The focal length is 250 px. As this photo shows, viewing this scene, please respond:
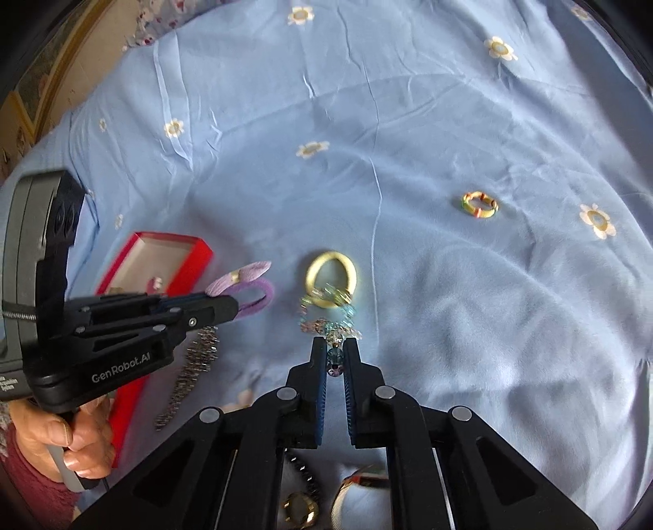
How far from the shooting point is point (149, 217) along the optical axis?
1.405ft

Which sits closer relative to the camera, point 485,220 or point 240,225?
point 485,220

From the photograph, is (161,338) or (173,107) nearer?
(161,338)

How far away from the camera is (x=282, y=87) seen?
321 millimetres

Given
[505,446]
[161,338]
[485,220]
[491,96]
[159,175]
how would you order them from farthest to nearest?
[159,175], [491,96], [485,220], [161,338], [505,446]

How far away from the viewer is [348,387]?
8.7cm

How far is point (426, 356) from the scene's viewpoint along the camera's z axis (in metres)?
0.127

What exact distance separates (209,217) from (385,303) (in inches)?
9.85

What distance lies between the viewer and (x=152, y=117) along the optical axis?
34.7cm

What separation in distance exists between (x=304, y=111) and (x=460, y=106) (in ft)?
0.746

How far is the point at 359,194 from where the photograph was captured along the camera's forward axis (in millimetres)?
214

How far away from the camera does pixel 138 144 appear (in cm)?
39.0

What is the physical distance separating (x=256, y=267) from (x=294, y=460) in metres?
0.126

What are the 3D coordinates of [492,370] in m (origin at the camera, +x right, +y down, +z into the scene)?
(0.086, 0.049, 0.109)

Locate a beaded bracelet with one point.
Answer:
[333, 322]

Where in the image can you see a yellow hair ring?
[332, 277]

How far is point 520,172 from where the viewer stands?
0.180 metres

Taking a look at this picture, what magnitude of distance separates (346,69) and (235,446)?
0.434m

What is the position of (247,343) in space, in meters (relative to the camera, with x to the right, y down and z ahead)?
(-0.063, 0.048, 0.175)
